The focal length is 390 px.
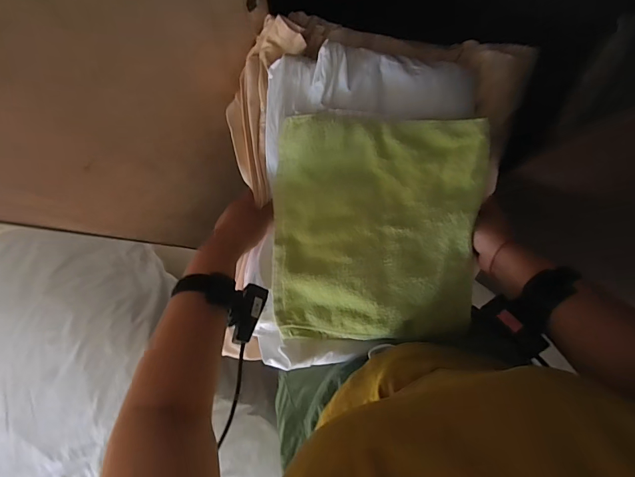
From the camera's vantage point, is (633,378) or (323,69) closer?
(633,378)

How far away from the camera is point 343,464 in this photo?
224mm

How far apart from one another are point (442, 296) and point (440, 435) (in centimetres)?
28.8

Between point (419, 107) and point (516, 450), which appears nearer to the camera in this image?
point (516, 450)

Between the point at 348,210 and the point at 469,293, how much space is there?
20.1cm

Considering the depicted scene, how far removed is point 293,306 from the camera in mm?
513

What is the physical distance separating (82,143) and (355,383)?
0.425 meters

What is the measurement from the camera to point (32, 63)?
1.130 ft

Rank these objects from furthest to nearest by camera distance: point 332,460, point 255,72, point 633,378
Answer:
1. point 255,72
2. point 633,378
3. point 332,460

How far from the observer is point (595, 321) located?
385mm

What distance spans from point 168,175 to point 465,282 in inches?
19.88

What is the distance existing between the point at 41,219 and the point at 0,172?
97 mm

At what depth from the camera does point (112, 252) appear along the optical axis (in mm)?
1027

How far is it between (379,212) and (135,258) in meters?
0.831

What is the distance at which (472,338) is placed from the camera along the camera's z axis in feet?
1.830

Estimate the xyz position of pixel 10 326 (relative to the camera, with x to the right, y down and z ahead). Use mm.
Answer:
(-646, 185, 813)

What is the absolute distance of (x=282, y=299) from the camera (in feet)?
1.683

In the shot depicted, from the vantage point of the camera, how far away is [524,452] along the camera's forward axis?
20.2cm

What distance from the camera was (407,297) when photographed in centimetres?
49.3

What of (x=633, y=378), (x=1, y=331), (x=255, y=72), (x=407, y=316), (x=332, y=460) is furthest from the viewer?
(x=1, y=331)

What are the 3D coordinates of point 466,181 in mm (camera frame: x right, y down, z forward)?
(194, -74, 501)

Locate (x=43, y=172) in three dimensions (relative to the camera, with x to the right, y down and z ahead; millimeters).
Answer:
(-312, -75, 441)

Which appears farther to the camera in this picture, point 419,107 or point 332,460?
point 419,107
